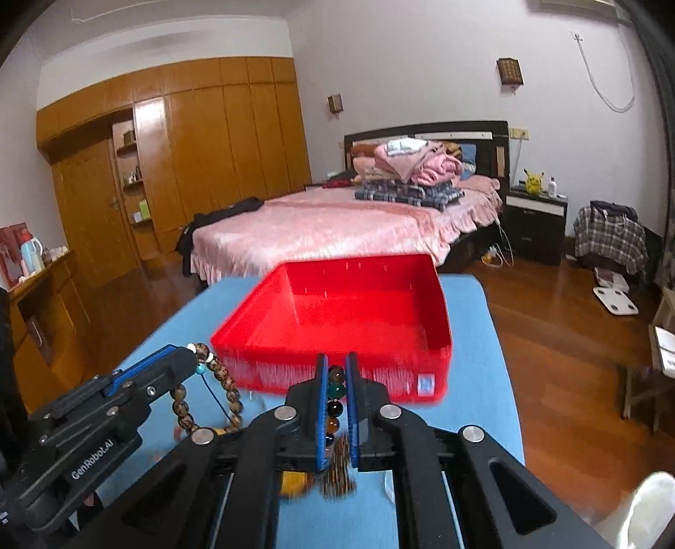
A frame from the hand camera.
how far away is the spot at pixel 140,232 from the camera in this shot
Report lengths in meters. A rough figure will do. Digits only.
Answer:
2.6
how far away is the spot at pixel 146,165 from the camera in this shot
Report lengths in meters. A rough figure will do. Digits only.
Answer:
2.3
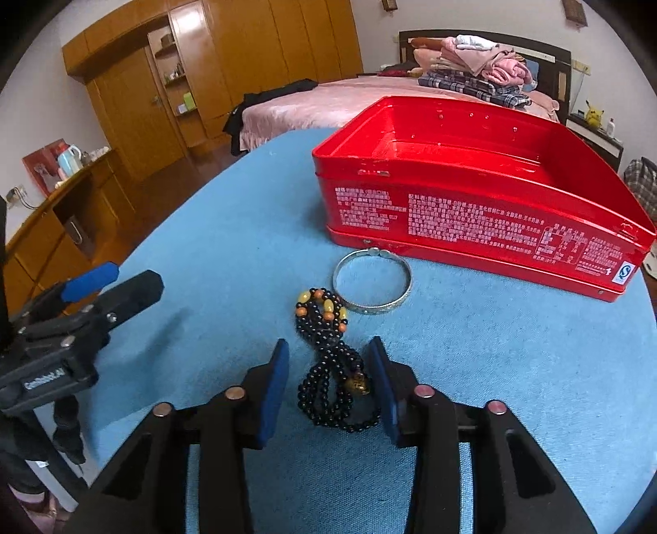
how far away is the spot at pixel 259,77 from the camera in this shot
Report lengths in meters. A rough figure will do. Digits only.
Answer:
2.2
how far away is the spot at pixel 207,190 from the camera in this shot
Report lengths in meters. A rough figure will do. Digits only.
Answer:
0.3
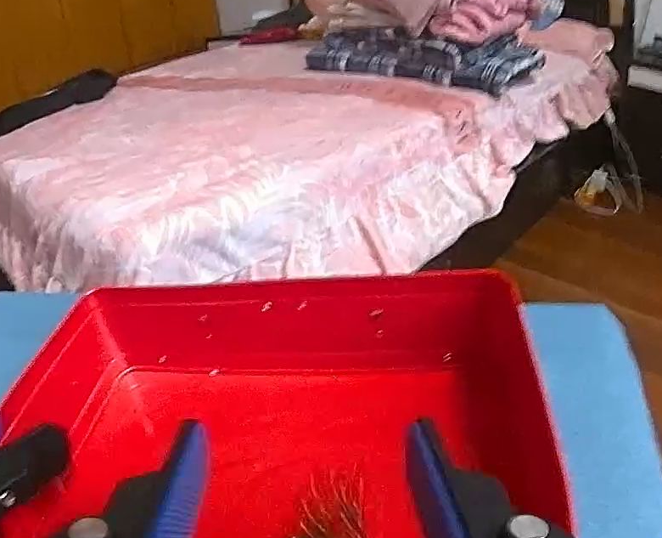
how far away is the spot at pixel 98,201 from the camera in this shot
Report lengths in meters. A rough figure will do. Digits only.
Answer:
0.7
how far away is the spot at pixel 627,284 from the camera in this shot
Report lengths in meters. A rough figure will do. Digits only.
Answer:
1.2
